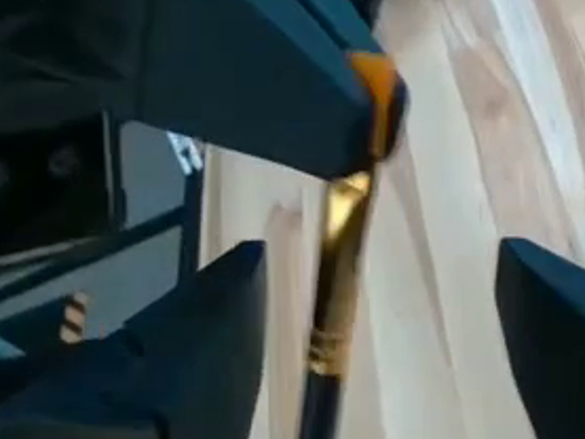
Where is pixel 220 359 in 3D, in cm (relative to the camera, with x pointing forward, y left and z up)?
(8.0, 0.8, -1.6)

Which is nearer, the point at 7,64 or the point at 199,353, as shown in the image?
the point at 199,353

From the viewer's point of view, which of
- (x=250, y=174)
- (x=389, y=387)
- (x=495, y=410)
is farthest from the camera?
(x=250, y=174)

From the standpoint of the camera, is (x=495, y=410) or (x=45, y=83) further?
(x=495, y=410)

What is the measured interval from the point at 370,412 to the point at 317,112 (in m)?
0.35

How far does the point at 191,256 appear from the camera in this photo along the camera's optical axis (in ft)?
1.84

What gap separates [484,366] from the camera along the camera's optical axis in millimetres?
377

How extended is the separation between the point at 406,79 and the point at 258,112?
1.479 feet

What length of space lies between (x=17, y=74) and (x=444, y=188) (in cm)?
37.0

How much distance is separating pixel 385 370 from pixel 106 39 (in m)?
0.34

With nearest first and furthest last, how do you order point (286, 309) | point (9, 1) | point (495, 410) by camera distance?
point (9, 1)
point (495, 410)
point (286, 309)

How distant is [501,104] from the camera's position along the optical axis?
454mm

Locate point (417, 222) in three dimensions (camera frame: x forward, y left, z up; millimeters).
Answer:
(449, -82, -1)

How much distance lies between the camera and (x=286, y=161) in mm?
88

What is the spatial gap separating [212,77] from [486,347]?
1.073 ft

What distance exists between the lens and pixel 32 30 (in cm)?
10.8

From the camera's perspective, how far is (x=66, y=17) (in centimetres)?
10.4

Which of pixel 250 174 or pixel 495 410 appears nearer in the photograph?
pixel 495 410

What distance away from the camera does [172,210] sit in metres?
0.61

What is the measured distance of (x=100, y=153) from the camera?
0.547 feet

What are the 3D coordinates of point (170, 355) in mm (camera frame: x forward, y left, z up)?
(71, 12, -13)

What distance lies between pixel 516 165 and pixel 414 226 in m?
0.08

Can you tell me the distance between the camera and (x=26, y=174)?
160 mm
